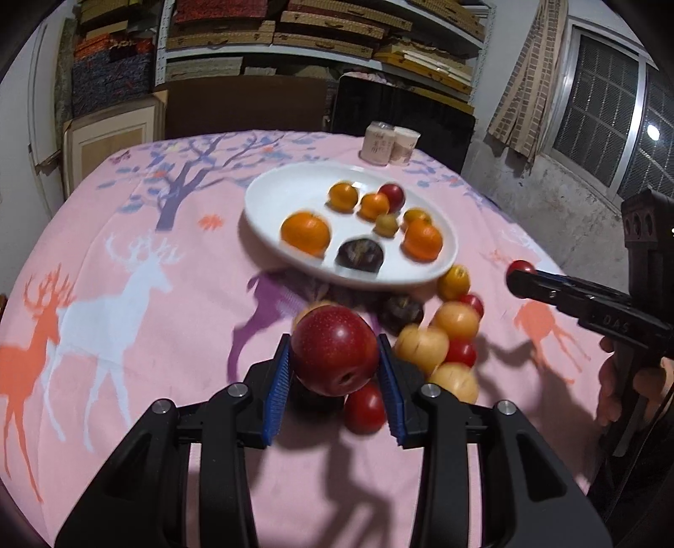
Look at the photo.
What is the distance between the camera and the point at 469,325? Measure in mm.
198 millimeters

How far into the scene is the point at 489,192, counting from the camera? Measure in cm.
147.5 centimeters

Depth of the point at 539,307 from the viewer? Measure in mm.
282 millimeters

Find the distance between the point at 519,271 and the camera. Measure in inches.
6.0 inches

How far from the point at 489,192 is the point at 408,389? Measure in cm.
185.7 centimeters

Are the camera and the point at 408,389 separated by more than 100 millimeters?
no

